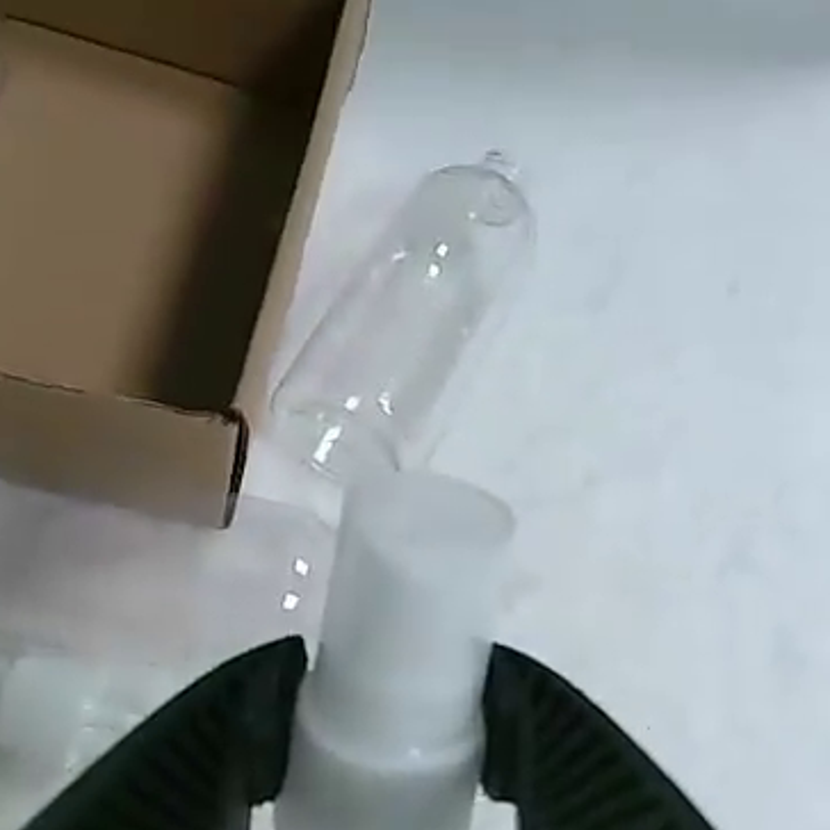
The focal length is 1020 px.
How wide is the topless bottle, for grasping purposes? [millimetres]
39 mm wide.

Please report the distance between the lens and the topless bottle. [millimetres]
Maybe 292 mm.

